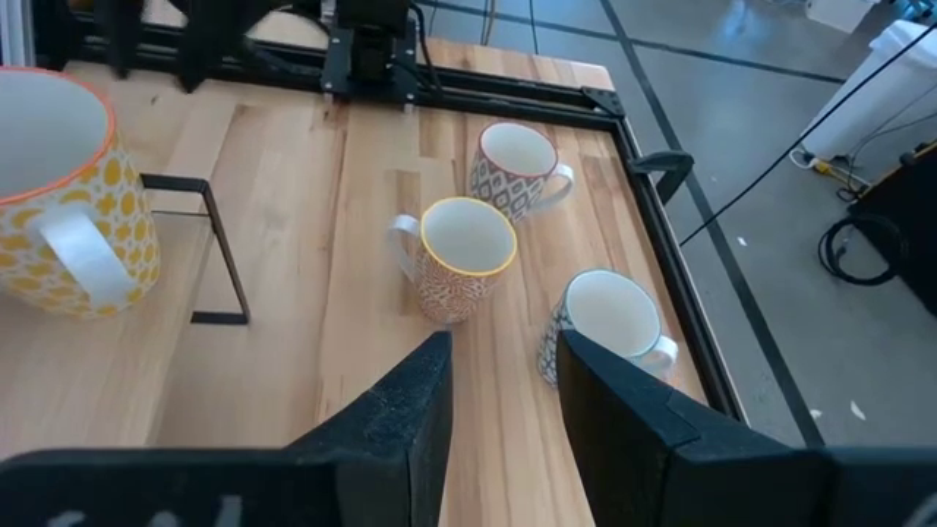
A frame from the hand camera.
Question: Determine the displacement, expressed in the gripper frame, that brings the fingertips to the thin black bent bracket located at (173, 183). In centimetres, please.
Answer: 18.7 to the left, 0.4 up, 18.9 forward

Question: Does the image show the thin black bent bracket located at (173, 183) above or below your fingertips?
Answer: above

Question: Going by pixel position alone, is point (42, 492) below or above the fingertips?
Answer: below

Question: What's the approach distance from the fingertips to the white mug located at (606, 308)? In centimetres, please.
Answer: 28.2

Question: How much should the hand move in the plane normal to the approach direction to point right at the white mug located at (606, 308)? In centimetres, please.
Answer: 11.1 to the right, 12.2 down

